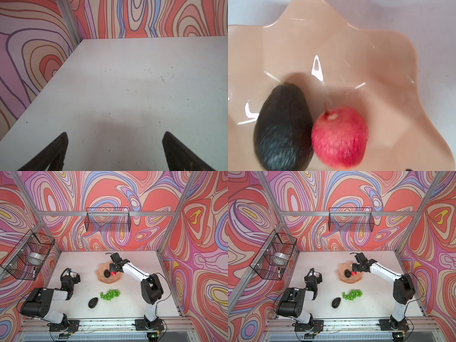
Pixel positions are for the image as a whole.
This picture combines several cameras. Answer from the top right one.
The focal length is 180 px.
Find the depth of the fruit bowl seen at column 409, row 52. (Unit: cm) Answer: 14.3 centimeters.
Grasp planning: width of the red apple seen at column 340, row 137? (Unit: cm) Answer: 5.3 centimeters.
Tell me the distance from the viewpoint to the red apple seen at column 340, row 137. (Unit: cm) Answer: 15.6 centimeters.
